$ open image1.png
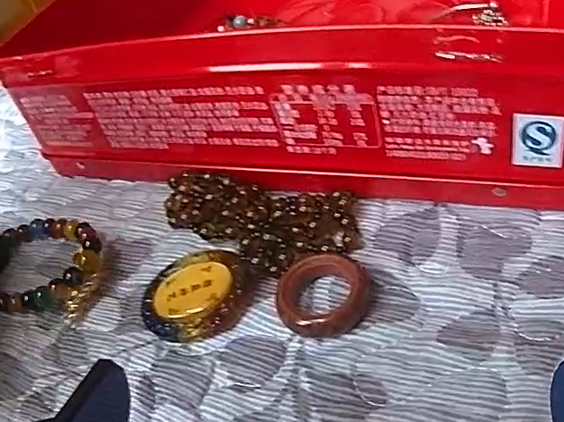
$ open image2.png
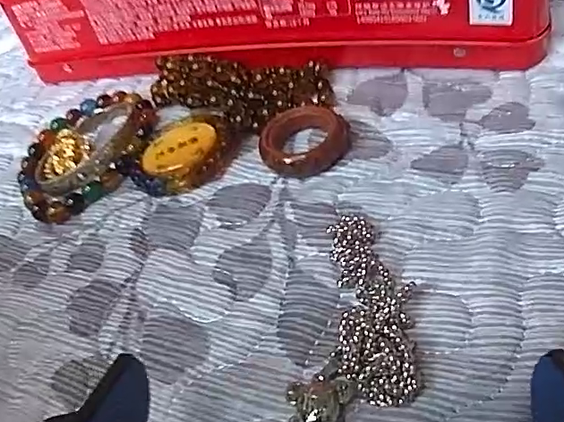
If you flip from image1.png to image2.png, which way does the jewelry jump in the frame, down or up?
up

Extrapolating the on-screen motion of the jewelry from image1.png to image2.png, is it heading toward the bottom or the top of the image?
the top

